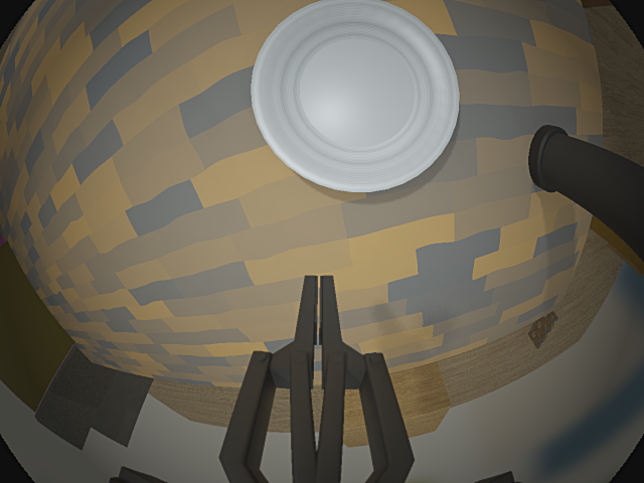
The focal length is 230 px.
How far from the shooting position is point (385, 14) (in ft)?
0.417

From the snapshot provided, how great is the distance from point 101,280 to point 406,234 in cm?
53.6

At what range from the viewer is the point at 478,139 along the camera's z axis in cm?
19.4

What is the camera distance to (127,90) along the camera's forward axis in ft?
0.524

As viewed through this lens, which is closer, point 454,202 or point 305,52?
point 305,52

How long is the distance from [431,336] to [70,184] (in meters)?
0.663

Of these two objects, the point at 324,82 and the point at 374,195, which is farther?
the point at 374,195

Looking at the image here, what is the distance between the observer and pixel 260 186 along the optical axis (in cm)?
22.7

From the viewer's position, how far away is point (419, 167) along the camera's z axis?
197 millimetres

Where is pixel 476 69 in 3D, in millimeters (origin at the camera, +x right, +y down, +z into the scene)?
(158, -176, 156)

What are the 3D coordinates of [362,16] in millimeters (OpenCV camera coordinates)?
(35, -193, 132)

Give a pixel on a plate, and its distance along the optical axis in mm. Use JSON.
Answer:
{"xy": [355, 95], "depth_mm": 178}

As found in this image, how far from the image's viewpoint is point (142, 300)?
1.058 ft

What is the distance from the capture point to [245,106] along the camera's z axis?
0.186 m

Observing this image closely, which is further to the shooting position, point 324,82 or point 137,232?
point 137,232

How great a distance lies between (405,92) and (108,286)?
21.94 inches

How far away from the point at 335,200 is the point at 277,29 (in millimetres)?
175

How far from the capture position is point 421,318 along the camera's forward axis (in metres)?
0.327
